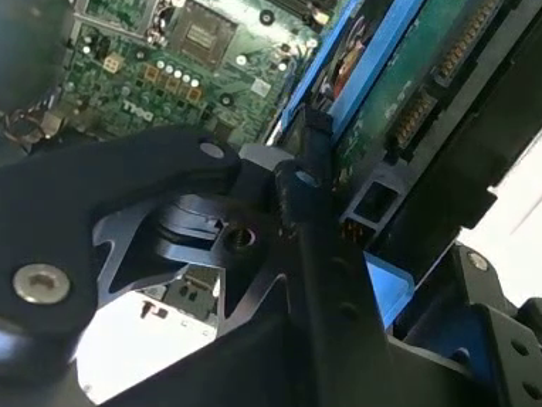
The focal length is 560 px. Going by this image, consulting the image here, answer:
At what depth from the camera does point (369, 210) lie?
0.12 metres

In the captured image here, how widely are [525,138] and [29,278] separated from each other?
3.53 inches

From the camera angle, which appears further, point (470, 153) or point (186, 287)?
point (186, 287)

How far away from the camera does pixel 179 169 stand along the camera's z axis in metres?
0.10

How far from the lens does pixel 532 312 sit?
0.12 m

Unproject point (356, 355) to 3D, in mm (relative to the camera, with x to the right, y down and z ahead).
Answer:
(12, 21, 76)

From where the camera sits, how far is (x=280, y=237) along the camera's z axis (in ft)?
0.35

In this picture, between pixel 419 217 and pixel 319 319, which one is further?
pixel 419 217

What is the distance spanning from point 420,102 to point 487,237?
1.410 feet

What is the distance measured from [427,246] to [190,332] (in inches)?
10.96

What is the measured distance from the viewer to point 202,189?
10.9 centimetres

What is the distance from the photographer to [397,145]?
114 mm

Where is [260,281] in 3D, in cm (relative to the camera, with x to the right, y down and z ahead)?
(-0.2, 1.5, 10.6)

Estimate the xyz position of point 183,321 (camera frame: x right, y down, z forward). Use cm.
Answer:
(-5.6, 7.6, 37.3)

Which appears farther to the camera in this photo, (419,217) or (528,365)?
(419,217)

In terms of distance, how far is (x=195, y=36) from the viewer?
433mm

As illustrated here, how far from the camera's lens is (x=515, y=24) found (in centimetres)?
9.8

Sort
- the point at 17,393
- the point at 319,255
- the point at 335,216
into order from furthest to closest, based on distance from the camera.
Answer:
the point at 335,216 → the point at 319,255 → the point at 17,393

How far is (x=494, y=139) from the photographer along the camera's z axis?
108 millimetres

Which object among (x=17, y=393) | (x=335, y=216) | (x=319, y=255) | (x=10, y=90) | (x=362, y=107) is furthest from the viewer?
(x=10, y=90)

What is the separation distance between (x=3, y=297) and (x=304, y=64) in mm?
383

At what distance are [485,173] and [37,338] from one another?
0.283 ft

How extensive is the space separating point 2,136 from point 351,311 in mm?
404
